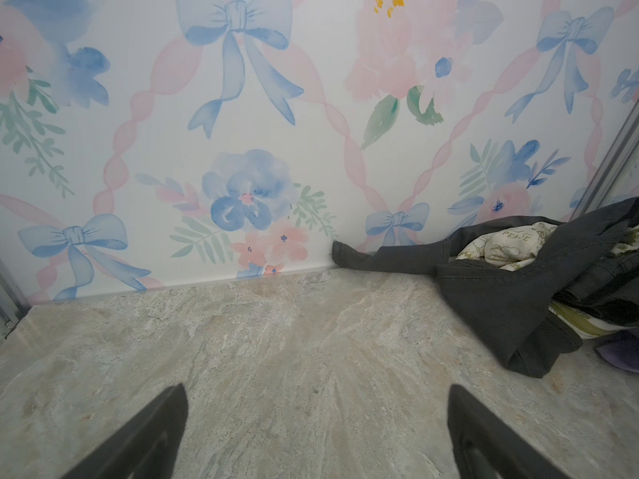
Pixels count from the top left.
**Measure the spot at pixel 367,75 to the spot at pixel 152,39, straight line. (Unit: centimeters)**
29.5 centimeters.

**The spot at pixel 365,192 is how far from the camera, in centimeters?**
51.7 centimeters.

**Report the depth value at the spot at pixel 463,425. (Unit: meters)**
0.082 meters.

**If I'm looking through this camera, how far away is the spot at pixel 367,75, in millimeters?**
423 millimeters.

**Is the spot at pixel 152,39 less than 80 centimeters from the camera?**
Yes.

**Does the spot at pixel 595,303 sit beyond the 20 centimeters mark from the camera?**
Yes.

